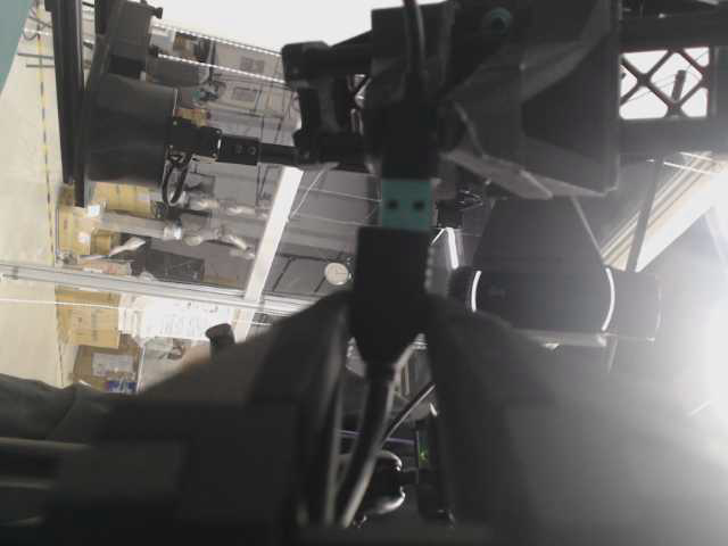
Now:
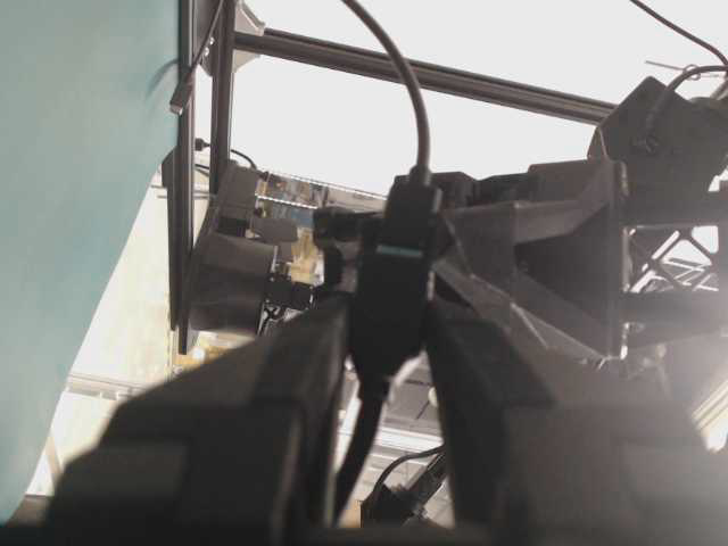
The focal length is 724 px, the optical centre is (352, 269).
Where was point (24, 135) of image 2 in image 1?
out of view
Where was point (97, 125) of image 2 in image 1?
out of view
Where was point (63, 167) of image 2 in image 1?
out of view
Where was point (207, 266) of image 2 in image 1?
[101, 109]
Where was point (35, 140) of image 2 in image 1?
out of view
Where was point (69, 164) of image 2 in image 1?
out of view
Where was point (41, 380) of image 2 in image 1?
out of view
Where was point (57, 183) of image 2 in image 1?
out of view
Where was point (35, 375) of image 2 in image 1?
out of view
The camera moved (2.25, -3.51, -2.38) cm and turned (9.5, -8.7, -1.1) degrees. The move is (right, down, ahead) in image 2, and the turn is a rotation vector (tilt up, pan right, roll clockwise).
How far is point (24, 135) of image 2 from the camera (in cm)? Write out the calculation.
Same point in image 1: out of view, so can't triangulate
Depth ~ 32.4 cm
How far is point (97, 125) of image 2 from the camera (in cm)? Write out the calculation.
Same point in image 1: out of view, so can't triangulate
Depth ~ 42.0 cm
